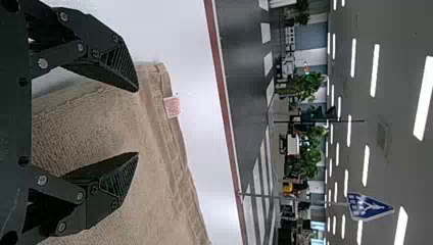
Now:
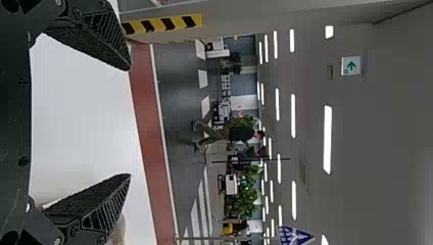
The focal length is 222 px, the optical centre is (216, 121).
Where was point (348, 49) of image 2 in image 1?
out of view
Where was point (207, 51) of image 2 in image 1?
[270, 0]
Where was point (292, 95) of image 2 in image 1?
[376, 46]
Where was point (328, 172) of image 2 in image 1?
[419, 138]
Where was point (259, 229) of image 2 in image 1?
[320, 190]
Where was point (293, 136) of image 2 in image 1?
[372, 96]
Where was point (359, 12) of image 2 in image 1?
out of view
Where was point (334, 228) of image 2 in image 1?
[419, 201]
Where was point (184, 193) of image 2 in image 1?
[246, 152]
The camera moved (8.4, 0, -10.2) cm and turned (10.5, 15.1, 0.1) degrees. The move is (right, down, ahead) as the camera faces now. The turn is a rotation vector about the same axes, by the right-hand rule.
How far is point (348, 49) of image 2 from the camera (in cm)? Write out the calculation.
Match in image 1: out of view, so can't triangulate
Depth ≈ 310.9 cm
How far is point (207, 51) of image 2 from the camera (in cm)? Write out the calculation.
Match in image 1: (270, 0)
Lens distortion: small
Without the rotation = (270, 0) rotated by (-10.5, -15.1, -0.1) degrees = (208, 51)
Shift in x = 208 - 207 = 1 px, too small to triangulate
Depth ≈ 884.8 cm
